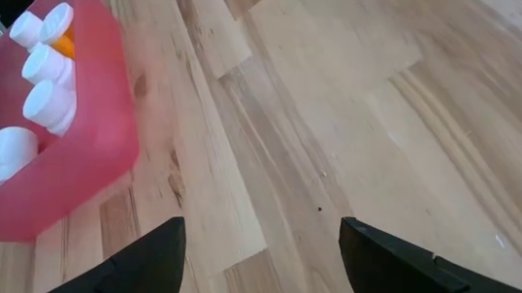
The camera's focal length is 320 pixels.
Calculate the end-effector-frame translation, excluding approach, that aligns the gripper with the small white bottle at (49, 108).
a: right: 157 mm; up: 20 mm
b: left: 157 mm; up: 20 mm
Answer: b
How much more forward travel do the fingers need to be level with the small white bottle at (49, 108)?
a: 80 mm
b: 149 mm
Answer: b
